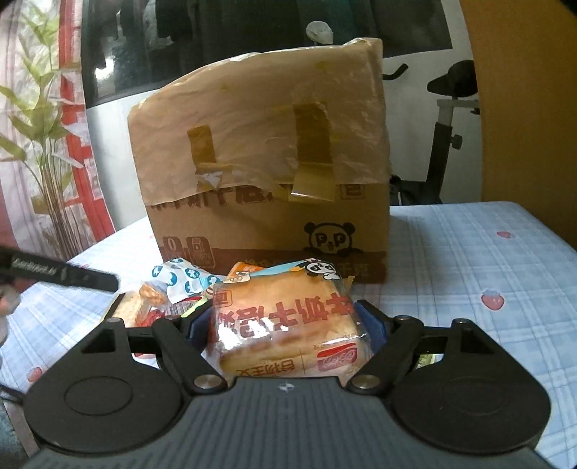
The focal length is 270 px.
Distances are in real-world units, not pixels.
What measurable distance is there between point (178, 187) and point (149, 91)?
1156 millimetres

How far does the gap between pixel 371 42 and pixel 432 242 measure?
24.0 centimetres

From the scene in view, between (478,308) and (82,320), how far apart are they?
42.5 centimetres

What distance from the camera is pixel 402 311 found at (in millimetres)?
204

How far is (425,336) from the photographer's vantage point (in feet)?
0.26

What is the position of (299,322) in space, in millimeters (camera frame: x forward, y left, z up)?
(112, -6, -36)

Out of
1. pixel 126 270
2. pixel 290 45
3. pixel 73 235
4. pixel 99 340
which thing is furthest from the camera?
pixel 290 45

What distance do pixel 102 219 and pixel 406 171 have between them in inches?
53.00

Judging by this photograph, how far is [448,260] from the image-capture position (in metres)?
0.26

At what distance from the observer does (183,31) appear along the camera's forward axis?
111.5 cm

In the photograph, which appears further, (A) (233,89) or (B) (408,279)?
(B) (408,279)

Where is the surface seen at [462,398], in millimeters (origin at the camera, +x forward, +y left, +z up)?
(42, -39, -36)

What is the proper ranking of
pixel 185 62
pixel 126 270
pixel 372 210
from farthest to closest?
pixel 185 62
pixel 126 270
pixel 372 210

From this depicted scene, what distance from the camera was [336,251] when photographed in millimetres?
245

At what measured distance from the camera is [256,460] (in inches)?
1.33

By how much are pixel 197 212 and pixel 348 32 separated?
5.514ft

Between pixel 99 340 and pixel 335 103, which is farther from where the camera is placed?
pixel 335 103

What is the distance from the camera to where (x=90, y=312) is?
0.873ft

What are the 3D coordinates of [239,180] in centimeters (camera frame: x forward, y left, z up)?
(24.5, 4.4, 5.4)

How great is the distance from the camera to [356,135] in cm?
19.5

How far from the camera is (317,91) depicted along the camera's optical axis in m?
0.19

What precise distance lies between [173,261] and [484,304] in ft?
1.05
